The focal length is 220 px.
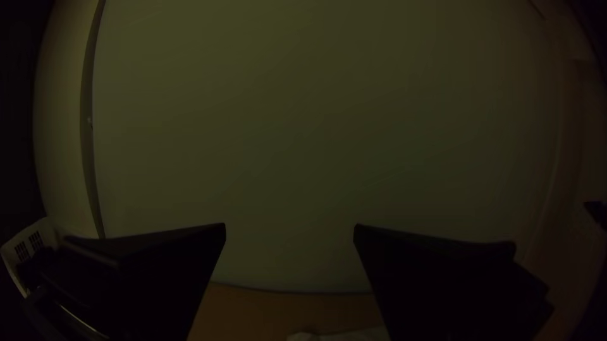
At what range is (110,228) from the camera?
0.49m

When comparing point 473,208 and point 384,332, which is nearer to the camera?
point 384,332

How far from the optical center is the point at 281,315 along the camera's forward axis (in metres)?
0.43

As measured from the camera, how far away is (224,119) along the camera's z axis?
41.2 cm

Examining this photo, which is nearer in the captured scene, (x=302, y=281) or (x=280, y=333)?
(x=280, y=333)

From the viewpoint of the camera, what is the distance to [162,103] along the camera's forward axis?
1.323 ft

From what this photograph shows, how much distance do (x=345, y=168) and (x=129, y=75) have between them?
0.55 m

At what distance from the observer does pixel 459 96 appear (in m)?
0.39

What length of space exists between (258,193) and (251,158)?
0.08m

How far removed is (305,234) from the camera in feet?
1.56

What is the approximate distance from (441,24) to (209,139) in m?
0.61

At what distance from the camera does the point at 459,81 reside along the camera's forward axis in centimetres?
37.5

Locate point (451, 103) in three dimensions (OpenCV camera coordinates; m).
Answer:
(0.380, -0.165, 0.393)

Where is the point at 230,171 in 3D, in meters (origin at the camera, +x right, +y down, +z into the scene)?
(-0.122, -0.003, 0.440)

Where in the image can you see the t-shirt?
(355, 335)

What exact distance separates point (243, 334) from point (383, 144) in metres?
0.50

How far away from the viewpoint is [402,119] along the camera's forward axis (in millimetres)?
408
